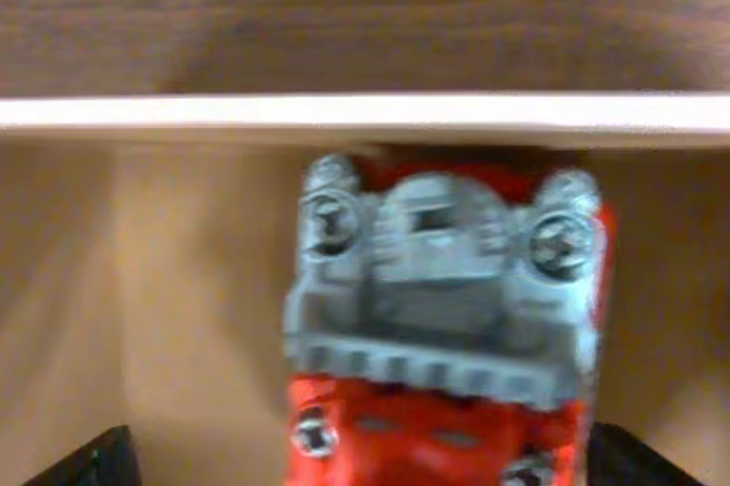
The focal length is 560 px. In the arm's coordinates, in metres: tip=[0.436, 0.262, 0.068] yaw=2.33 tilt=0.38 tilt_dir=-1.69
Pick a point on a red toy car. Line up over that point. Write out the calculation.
Red toy car: pixel (441, 374)
Going straight down, the gripper lands at: (365, 423)
Gap right in the image ≈ 0.015 m
Gap up in the image ≈ 0.012 m
Image right, in the arm's axes = (cos(yaw), sin(yaw)) = (cos(2.33), sin(2.33)) = (-0.688, 0.725)
Image up, in the arm's axes = (-sin(yaw), cos(yaw)) = (-0.725, -0.688)
Move = gap right × image right + gap up × image up = 0.015 × (-0.688, 0.725) + 0.012 × (-0.725, -0.688) = (-0.019, 0.003) m
Target = tip + move = (0.436, 0.262) + (-0.019, 0.003) = (0.417, 0.265) m
Length of the move = √((-0.019)² + 0.003²) = 0.019 m
Lined up before moving (within 0.02 m)? 0.019 < 0.02, so yes
